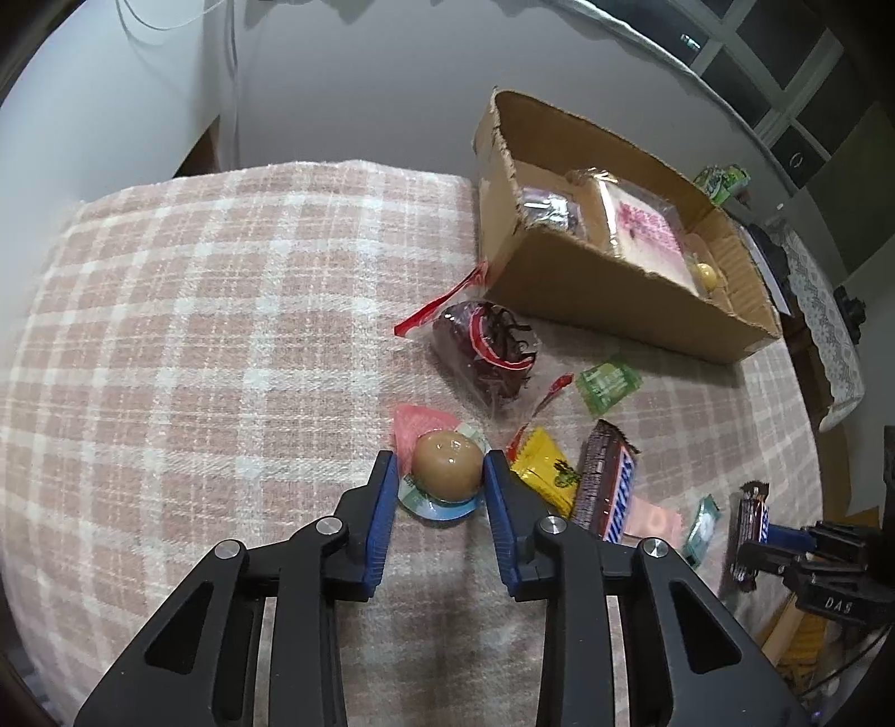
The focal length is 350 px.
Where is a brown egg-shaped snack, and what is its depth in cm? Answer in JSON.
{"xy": [446, 465], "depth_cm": 12.1}
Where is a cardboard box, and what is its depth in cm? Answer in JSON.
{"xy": [548, 273], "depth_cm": 14.5}
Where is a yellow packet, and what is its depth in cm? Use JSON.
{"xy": [538, 465], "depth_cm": 14.5}
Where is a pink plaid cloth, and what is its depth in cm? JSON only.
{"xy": [210, 372], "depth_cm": 13.1}
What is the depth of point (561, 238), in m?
0.123
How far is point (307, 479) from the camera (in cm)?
12.6
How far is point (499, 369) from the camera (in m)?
0.135
